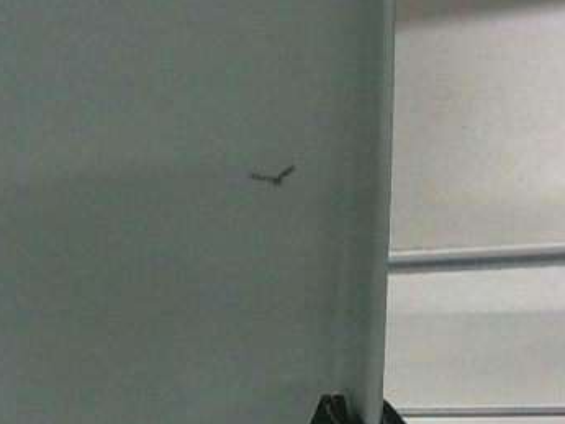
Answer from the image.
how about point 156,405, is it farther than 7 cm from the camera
Yes.
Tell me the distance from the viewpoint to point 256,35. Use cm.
15.0 cm.
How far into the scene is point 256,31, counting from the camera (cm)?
15.1 cm.
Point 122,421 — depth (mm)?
117 mm.
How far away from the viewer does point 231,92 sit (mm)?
146 mm.
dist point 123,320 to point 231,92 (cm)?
5.4 cm.
